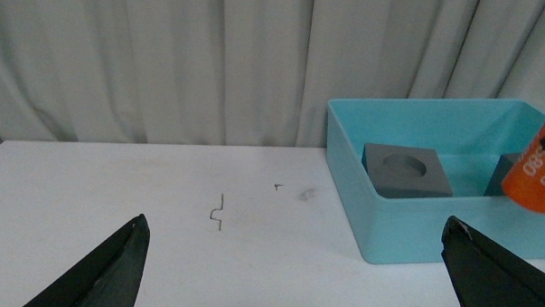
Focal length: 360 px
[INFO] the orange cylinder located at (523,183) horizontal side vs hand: right
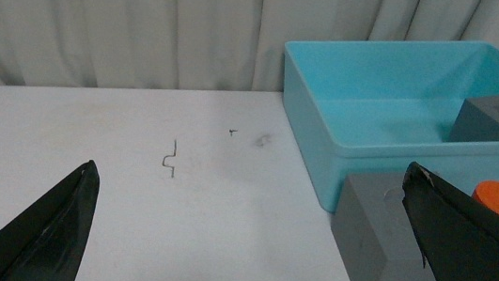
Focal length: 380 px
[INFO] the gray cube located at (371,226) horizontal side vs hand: right
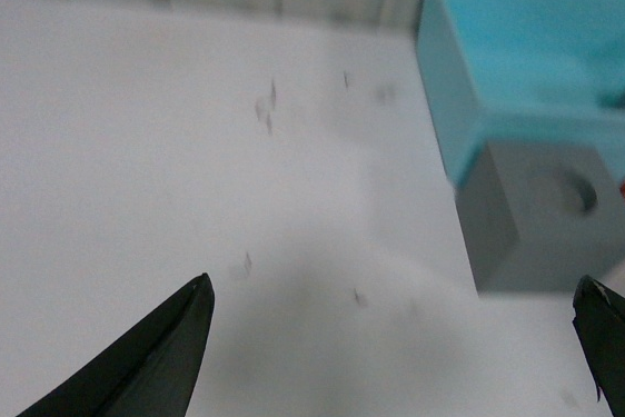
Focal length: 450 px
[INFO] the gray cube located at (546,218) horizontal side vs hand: right
